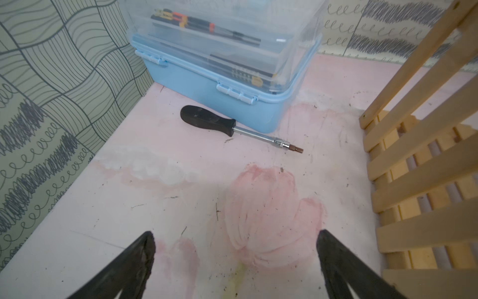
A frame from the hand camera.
Measure how far the pale blue toolbox at (231, 60) sits above or below the gripper's centerline in the wrist view.
1) down by 8 centimetres 2) up by 8 centimetres
-> 2) up by 8 centimetres
How far to the left or right of where the gripper is pointing is the screwdriver at (200, 117)?
1) right by 5 centimetres 2) left by 5 centimetres
-> 2) left by 5 centimetres
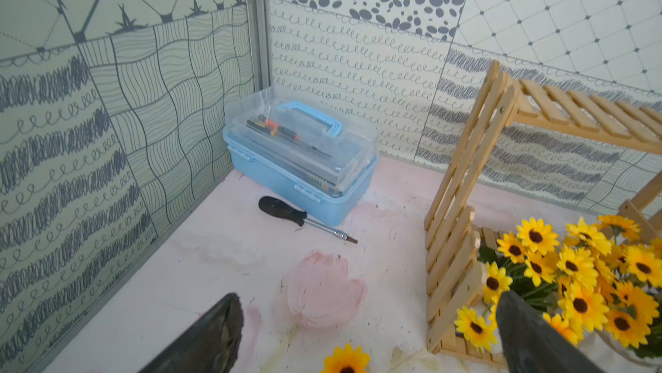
How far to the left or right of where the gripper is pointing is the pale blue toolbox at (305, 149)?
1) right by 11 centimetres 2) left by 11 centimetres
-> 2) left by 11 centimetres
